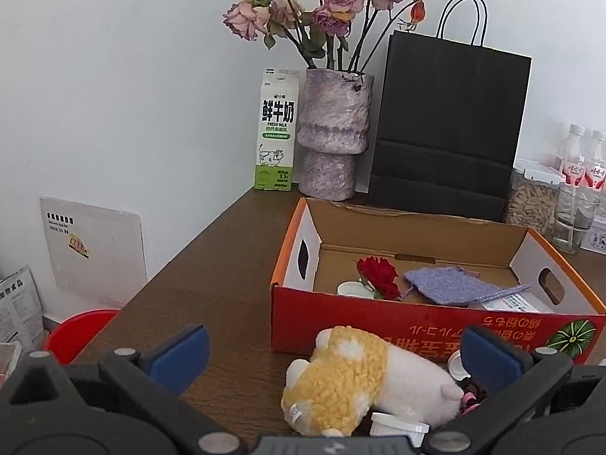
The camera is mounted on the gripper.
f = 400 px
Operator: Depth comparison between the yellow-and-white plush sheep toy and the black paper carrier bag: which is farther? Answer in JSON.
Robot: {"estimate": "black paper carrier bag"}
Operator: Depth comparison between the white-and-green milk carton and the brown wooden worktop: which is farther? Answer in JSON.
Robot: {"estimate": "white-and-green milk carton"}
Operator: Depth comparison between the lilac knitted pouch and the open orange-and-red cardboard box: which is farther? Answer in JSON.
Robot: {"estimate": "lilac knitted pouch"}
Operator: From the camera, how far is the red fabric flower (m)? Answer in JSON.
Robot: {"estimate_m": 0.419}
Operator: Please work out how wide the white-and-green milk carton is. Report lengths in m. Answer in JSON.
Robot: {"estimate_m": 0.072}
